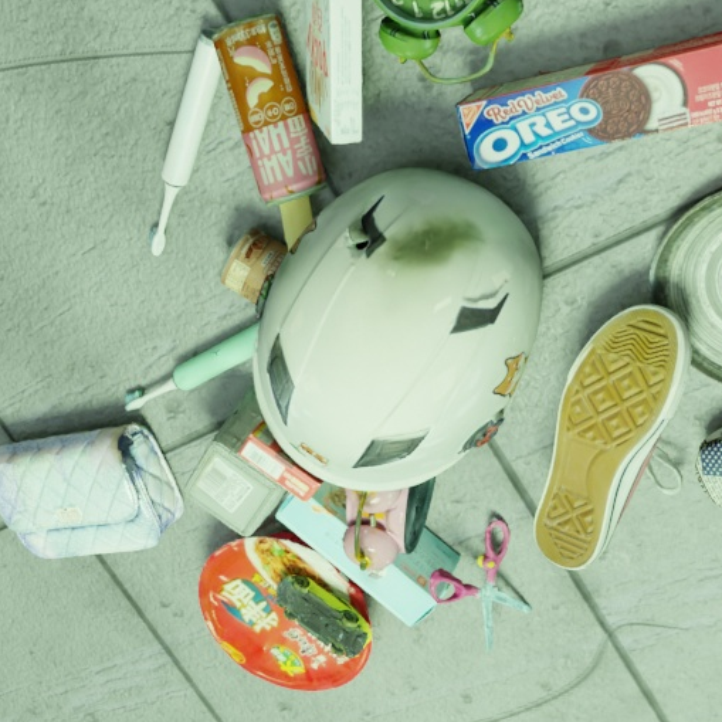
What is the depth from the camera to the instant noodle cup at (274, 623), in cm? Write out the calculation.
Edge pixels: (199, 606), (367, 606)
True size parallel to the image plane ≈ 17.2 cm
Size in pixels = 367 − 199 = 168 px
Focal length ≈ 1300 px
Distance from the camera = focal length × true size / size in pixels = 1300 × 17.2 / 168 = 133.1 cm
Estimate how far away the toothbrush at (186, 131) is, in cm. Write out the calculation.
Edge pixels: (212, 33), (153, 255)
True size parallel to the image plane ≈ 20.2 cm
Size in pixels = √((212 − 153)² + (255 − 33)²) = 230 px
Distance from the camera = focal length × true size / size in pixels = 1300 × 20.2 / 230 = 114.2 cm
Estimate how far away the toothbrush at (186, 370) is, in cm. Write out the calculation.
Edge pixels: (125, 409), (257, 337)
True size parallel to the image plane ≈ 14.5 cm
Size in pixels = √((257 − 125)² + (409 − 337)²) = 150 px
Distance from the camera = focal length × true size / size in pixels = 1300 × 14.5 / 150 = 125.7 cm
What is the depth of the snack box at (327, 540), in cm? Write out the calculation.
Edge pixels: (287, 495), (431, 612)
True size parallel to the image plane ≈ 17.8 cm
Size in pixels = √((431 − 287)² + (612 − 495)²) = 186 px
Distance from the camera = focal length × true size / size in pixels = 1300 × 17.8 / 186 = 124.4 cm
